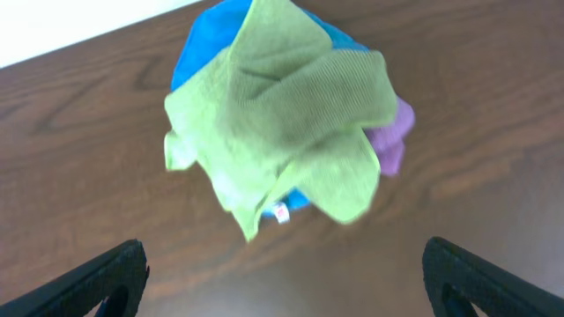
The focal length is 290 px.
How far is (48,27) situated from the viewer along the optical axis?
36.1 centimetres

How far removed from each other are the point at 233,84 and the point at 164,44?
0.21 m

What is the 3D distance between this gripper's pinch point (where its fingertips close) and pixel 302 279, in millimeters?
228

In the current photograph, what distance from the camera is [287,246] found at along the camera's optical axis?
309 mm

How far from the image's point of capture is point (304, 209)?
0.32 metres

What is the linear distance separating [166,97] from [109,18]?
0.16m

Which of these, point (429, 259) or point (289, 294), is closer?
point (429, 259)

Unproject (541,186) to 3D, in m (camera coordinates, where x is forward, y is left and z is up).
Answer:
(0.306, -0.283, -0.031)

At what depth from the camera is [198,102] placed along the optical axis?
11.61 inches

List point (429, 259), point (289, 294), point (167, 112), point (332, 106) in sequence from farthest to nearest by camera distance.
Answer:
point (167, 112), point (289, 294), point (332, 106), point (429, 259)

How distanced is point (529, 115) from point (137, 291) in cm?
41.6

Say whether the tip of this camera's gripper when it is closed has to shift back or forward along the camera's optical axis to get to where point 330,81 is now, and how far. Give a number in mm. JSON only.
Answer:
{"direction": "forward", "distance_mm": 118}

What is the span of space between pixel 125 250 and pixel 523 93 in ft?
1.39

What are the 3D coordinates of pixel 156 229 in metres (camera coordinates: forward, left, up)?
(0.323, 0.140, -0.082)

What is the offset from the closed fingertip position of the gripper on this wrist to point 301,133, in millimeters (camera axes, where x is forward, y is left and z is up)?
(125, -17, 53)

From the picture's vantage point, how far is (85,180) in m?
0.34

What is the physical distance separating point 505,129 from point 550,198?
8.5 centimetres

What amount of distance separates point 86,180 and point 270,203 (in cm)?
23.4

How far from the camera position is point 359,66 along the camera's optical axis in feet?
0.69

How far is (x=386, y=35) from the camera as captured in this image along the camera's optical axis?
36.0 cm

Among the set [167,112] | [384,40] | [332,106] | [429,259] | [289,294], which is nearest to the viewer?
[429,259]

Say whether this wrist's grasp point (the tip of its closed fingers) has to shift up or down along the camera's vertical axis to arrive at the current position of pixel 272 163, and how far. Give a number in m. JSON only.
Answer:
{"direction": "up", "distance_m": 0.030}

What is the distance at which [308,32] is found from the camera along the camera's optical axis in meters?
0.25

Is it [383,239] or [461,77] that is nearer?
[383,239]

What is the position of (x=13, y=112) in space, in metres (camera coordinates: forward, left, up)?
(0.370, 0.347, 0.059)

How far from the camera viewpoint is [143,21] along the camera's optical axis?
1.272ft

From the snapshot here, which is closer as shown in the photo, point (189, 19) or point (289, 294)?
point (289, 294)
